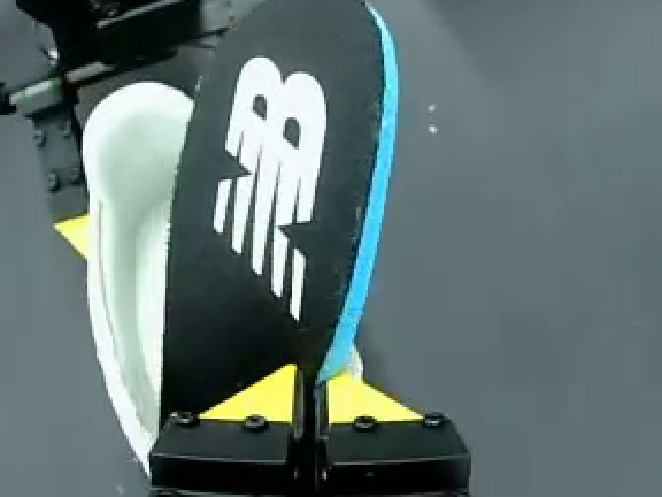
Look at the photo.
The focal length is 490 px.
Looking at this photo, what's the depth of pixel x=412, y=217?
A) 0.503 metres
B) 0.261 metres
B)

Give me the depth of pixel x=447, y=378.
A) 0.400 metres
B) 0.235 metres
B)

Tell me the distance from the viewpoint to pixel x=640, y=408.
A) 0.228 metres
B) 0.140 metres
A)

What depth does the camera see pixel x=408, y=164 at?
A) 0.271 metres
B) 0.128 metres
A)

Depth to pixel x=605, y=72, please.
A) 0.180 metres
B) 0.301 metres
B)

Give the depth of pixel x=102, y=217 relative to the camera.
A) 0.268 metres
B) 0.094 metres
C) 0.159 metres
C)

please estimate depth for pixel x=28, y=95
A) 0.179 metres
B) 0.103 metres
A)

